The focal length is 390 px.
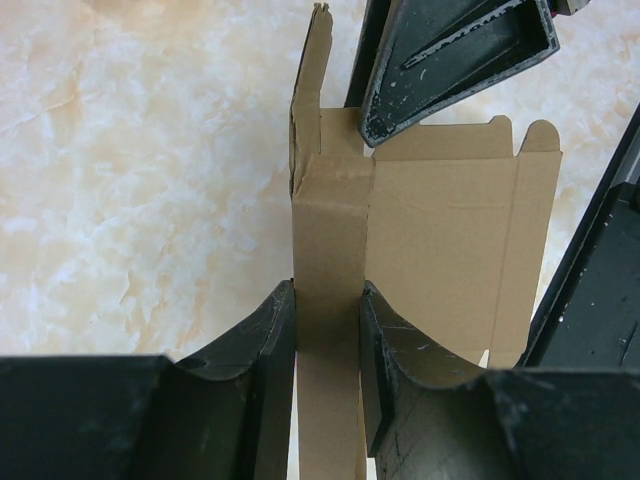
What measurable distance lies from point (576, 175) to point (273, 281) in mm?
303

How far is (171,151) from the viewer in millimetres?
342

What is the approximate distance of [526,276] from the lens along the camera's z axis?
23.0 centimetres

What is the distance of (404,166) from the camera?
0.658ft

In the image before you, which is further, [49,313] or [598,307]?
[598,307]

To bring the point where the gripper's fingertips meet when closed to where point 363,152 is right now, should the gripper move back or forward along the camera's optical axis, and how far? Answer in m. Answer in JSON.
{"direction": "forward", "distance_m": 0.048}

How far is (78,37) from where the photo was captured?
13.93 inches

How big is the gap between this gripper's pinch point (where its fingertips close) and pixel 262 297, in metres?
0.188

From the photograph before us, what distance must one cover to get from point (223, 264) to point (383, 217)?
0.169m

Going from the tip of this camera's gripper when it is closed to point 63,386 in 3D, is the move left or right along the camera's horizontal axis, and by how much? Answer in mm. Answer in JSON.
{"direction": "left", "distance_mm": 23}

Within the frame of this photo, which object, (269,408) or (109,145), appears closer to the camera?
(269,408)

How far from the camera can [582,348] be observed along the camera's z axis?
0.338m

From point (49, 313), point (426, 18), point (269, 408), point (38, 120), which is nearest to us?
point (269, 408)

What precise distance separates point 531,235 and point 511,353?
8.1cm

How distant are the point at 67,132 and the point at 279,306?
12.96 inches

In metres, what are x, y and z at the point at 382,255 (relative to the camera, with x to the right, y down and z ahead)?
(0.032, 0.008, 0.221)

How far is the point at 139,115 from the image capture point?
0.346m

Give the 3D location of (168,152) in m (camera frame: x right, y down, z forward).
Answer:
(-0.138, -0.077, 0.342)

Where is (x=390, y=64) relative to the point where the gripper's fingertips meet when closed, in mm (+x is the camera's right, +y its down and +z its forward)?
(25, -90, 7)

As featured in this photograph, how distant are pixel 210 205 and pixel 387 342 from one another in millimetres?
279

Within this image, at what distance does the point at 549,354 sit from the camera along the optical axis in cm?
33.6

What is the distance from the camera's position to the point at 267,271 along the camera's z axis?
33.1 cm

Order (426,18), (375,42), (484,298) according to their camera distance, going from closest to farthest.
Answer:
1. (426,18)
2. (375,42)
3. (484,298)

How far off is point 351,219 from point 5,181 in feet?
1.152

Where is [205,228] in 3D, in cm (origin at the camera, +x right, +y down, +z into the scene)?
(-10.2, -1.0, 33.3)

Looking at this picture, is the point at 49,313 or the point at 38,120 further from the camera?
the point at 38,120

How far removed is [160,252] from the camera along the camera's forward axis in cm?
32.7
